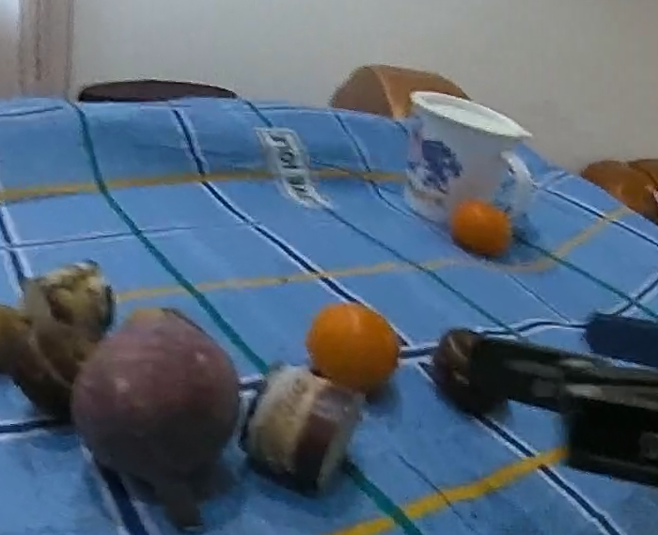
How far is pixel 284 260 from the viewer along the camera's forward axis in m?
0.34

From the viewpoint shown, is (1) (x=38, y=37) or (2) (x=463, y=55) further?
(2) (x=463, y=55)

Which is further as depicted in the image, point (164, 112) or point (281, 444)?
point (164, 112)

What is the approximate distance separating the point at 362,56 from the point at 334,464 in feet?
8.32

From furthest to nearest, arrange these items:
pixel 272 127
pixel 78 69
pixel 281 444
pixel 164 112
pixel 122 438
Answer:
pixel 78 69
pixel 272 127
pixel 164 112
pixel 281 444
pixel 122 438

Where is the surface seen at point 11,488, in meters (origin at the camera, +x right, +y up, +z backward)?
(-0.096, -0.064, -0.146)

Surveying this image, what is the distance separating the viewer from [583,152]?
2732 millimetres

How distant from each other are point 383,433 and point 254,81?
2.48 meters

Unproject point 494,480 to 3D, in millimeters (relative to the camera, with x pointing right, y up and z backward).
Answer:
(65, -75, -199)

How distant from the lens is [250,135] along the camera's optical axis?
0.47 metres

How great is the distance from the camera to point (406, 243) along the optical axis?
41.3cm

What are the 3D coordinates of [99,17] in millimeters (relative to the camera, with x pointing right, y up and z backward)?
(-934, 1184, -2278)

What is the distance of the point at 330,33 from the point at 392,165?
2131 millimetres

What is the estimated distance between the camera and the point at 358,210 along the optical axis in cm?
46.3

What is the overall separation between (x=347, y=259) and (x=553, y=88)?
105.43 inches

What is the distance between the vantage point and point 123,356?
0.488ft

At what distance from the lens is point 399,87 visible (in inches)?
59.64

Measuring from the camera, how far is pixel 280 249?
13.82 inches

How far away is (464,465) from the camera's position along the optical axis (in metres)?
0.20

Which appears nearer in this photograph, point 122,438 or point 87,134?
point 122,438

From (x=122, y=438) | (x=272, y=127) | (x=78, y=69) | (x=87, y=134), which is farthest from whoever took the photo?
(x=78, y=69)

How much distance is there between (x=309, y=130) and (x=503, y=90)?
238.5 centimetres

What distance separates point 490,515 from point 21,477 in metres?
0.16
